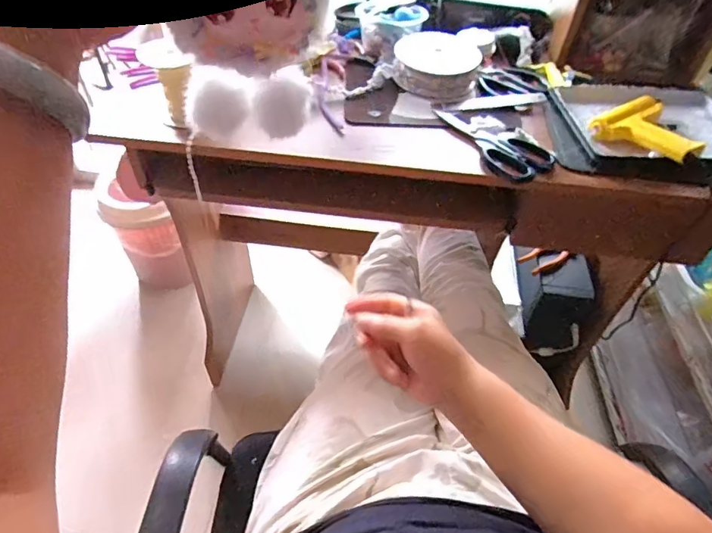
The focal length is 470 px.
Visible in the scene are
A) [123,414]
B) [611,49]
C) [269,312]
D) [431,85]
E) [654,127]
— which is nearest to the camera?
[654,127]

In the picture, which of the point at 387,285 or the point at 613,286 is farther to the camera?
the point at 613,286

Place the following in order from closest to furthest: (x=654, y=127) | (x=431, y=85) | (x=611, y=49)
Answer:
(x=654, y=127) → (x=431, y=85) → (x=611, y=49)

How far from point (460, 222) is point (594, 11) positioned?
39.3 cm

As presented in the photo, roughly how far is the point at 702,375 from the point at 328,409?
67.8cm

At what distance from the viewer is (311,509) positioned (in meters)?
0.440

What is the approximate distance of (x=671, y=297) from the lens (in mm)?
903

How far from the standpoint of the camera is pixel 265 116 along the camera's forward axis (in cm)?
29.2

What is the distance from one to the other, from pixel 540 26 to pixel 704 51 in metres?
0.259

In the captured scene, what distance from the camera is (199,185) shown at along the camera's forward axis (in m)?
0.616

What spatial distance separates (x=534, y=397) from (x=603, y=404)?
0.729 m

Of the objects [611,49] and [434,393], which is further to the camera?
[611,49]

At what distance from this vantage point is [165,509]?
405 millimetres

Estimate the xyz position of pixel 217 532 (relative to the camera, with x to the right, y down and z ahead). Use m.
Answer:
(-0.167, 0.323, 0.564)

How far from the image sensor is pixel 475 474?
46.4 cm

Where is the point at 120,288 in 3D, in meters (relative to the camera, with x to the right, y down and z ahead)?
(-0.580, 0.053, 1.147)

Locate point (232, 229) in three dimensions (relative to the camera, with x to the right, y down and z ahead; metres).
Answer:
(-0.274, -0.083, 1.033)

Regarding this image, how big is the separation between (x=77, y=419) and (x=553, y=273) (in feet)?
3.255

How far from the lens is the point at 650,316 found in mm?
996

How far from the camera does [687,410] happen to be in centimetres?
87.9

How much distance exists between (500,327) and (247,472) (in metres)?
0.380

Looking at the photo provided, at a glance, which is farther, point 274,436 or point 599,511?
point 274,436

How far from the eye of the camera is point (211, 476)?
548mm
